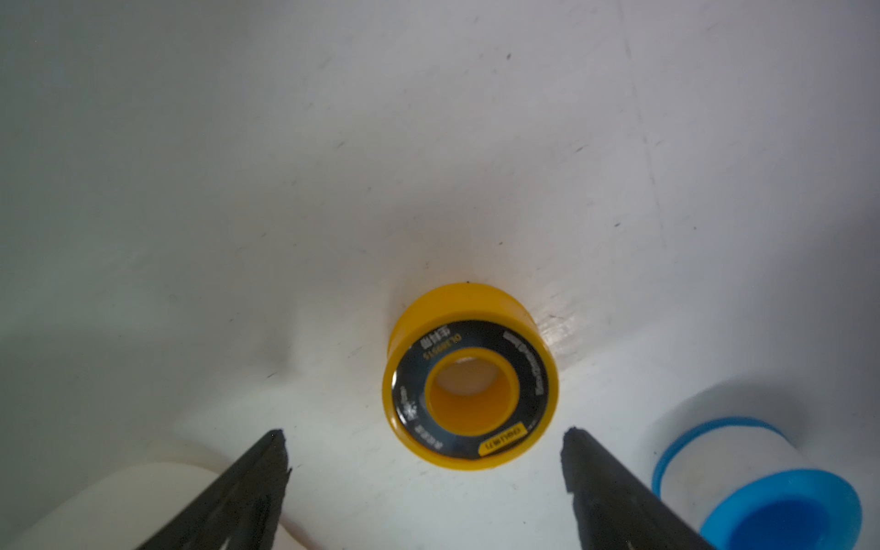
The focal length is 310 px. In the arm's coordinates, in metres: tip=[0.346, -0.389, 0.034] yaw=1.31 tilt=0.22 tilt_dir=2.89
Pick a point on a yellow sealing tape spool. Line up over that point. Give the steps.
Yellow sealing tape spool: at (472, 379)
Where the gripper would land: (435, 432)
Error right in the image ≈ 0.012 m
Error up in the image ≈ 0.012 m
Image right, in the arm's axes = (cos(yaw), sin(yaw)) = (cos(1.31), sin(1.31)) = (0.258, 0.966)
Image up, in the arm's axes = (-sin(yaw), cos(yaw)) = (-0.966, 0.258)
Move = error right · image right + error up · image up = 0.012 · (0.258, 0.966) + 0.012 · (-0.966, 0.258) = (-0.008, 0.015) m
Goal = tip + move = (0.346, -0.389) + (-0.008, 0.015) = (0.338, -0.374) m
Distance to move = √((-0.008)² + 0.015²) = 0.017 m
Lined up before the move (within 0.02 m)? 0.017 < 0.02, so yes
